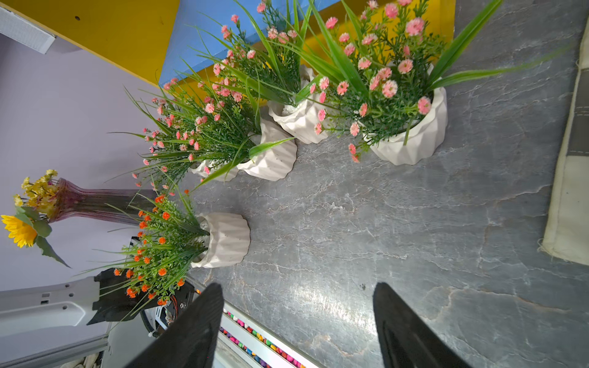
fingertips to the white faceted pot near (299, 121) - 233 mm
